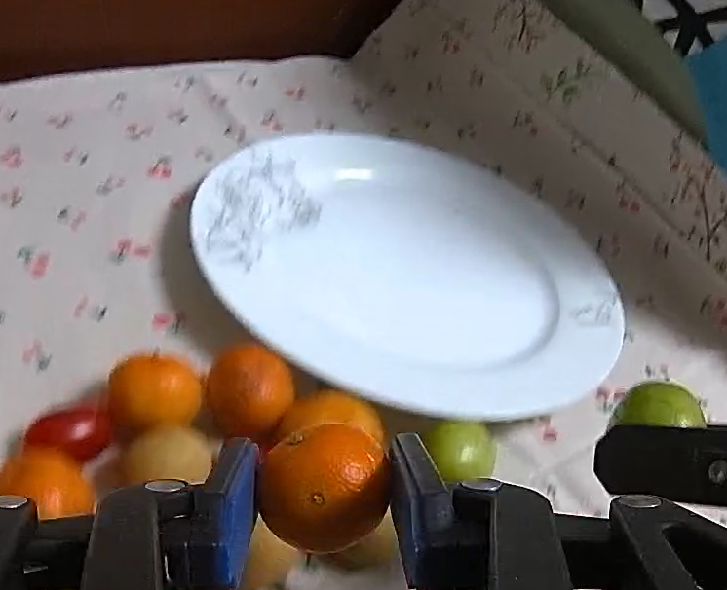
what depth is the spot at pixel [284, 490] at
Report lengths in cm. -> 13.8
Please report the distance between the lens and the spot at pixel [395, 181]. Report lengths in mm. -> 390
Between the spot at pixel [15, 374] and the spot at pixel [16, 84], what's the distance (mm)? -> 216
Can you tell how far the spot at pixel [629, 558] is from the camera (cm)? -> 8.6
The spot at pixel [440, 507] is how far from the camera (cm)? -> 11.2
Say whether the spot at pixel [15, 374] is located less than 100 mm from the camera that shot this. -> No
